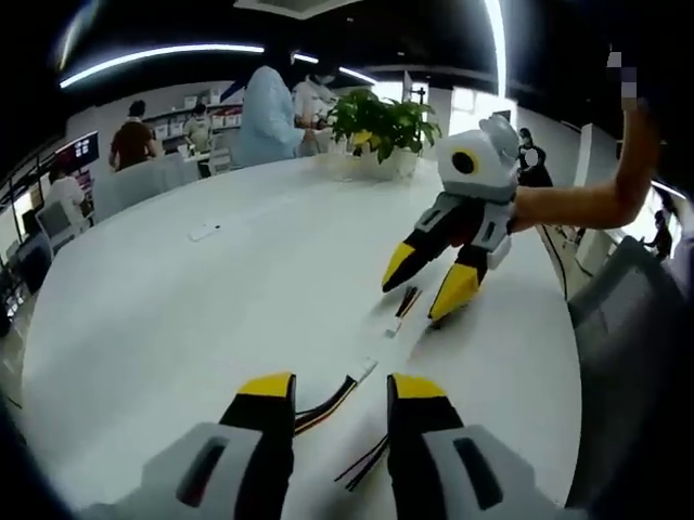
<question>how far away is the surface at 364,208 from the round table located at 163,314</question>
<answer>My estimate is 40.8 centimeters.</answer>
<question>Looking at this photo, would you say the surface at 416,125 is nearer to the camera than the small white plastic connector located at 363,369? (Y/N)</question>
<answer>N.</answer>
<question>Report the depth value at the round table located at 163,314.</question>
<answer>About 18.4 centimeters.</answer>
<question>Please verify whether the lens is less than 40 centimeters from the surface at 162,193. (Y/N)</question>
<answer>N.</answer>
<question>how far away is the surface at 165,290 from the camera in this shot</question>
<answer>The camera is 21.4 centimeters from the surface at 165,290.</answer>
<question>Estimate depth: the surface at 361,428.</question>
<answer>12.3 centimeters from the camera.</answer>
